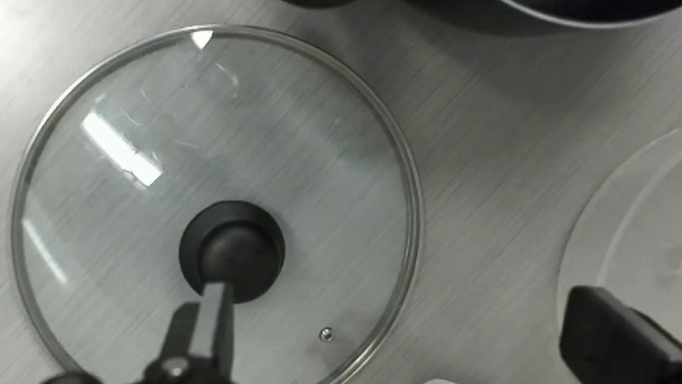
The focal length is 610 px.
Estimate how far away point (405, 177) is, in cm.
38.1
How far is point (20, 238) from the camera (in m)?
0.348
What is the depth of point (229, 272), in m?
0.345
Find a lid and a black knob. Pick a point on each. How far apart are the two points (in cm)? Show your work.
Lid: at (217, 165), depth ≈ 35.8 cm
Black knob: at (232, 244), depth ≈ 34.3 cm
Difference in the image plane ≈ 4.7 cm
Depth difference = 35.8 - 34.3 = 1.5 cm
Distance = √(difference in the image plane² + depth difference²) = √(4.7² + 1.5²) = 4.9 cm
